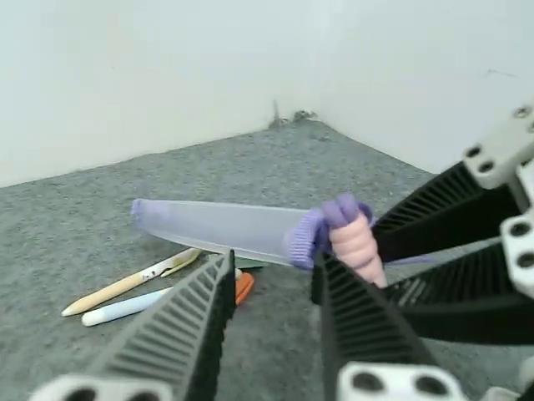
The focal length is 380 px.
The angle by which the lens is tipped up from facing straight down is 59 degrees.
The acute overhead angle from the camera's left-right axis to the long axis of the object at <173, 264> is 45 degrees.
